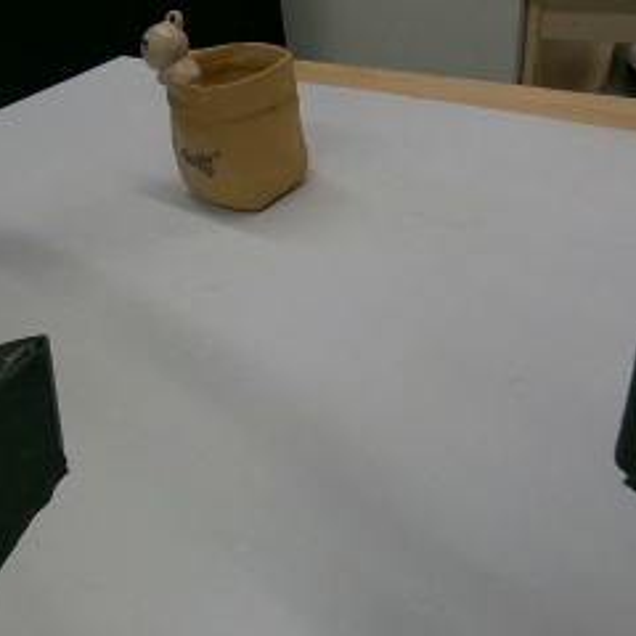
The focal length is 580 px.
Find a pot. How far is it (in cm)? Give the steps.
Location: (239, 125)
Edges: (170, 125), (296, 84)
Size in the image = √((296 − 170)² + (125 − 84)²) = 133 px
Actual size ≈ 7.6 cm
Distance = focal length × actual size ÷ size in the image = 580 × 7.6 ÷ 133 = 33.1 cm
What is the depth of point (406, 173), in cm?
35.3
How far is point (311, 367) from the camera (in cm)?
24.1
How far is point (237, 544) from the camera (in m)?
0.185
